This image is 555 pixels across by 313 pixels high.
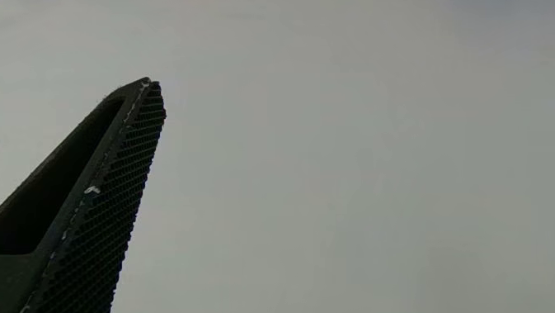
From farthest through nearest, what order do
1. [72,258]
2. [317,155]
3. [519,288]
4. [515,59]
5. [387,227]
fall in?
1. [515,59]
2. [317,155]
3. [387,227]
4. [519,288]
5. [72,258]

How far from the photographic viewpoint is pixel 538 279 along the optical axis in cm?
24.7

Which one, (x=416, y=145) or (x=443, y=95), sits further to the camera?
(x=443, y=95)

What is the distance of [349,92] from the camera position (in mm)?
357

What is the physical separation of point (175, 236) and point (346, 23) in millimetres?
234

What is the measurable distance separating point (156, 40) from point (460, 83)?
22.8 cm

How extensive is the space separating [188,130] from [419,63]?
0.17 meters

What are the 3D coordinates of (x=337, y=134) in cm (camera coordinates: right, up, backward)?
(3.7, 1.4, -32.7)

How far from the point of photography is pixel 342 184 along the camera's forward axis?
0.973ft

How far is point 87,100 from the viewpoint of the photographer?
0.36 meters

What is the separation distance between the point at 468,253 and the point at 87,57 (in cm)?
29.5

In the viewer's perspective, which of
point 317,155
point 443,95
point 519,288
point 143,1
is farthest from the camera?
point 143,1

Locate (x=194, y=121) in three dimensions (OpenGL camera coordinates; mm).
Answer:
(-51, 22, -340)

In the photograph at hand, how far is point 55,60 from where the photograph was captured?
15.57 inches

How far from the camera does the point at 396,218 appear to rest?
0.28 meters

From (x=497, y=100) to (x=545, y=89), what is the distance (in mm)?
40

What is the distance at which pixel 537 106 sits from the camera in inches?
13.41

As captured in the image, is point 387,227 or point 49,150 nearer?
point 387,227

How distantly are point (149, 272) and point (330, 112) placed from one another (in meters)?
0.15

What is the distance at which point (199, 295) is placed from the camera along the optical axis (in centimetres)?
25.1

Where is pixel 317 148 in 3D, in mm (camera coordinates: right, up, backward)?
(24, 5, -318)

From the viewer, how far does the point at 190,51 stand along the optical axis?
398 mm

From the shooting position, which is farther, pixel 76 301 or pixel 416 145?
pixel 416 145
